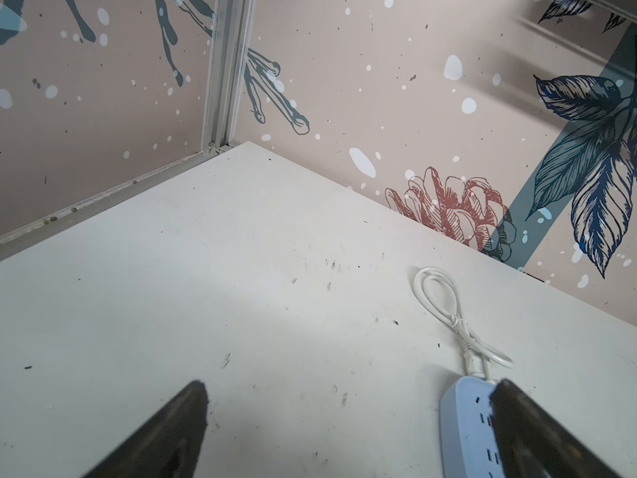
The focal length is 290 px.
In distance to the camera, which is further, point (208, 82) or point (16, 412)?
point (208, 82)

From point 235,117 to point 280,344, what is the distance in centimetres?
44.5

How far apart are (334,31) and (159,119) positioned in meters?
0.30

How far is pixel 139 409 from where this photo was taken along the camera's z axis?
0.667 feet

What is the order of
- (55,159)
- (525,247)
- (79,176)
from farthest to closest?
(525,247) → (79,176) → (55,159)

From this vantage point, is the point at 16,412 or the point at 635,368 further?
the point at 635,368

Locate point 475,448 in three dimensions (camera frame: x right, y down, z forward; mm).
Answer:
(116, 144, 210)

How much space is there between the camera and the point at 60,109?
12.73 inches

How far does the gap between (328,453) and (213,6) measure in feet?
1.81

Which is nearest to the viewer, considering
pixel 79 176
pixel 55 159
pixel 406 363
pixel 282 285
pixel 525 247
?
pixel 406 363

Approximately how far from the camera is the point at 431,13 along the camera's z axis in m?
0.41

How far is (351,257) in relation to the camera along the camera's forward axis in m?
0.39

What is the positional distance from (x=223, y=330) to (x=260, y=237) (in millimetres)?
129

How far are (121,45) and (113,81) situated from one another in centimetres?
3.9

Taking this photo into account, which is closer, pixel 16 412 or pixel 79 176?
pixel 16 412

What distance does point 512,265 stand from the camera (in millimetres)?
548

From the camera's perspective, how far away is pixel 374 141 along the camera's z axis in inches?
20.39

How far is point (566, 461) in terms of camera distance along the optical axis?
5.9 cm

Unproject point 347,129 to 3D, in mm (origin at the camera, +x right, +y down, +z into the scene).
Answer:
(54, -187, 522)

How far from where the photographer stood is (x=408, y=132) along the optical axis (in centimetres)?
49.6

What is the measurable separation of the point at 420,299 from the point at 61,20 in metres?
0.46

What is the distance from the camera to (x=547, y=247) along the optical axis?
1.692ft

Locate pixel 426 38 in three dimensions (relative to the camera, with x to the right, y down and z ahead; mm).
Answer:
(168, -290, 428)
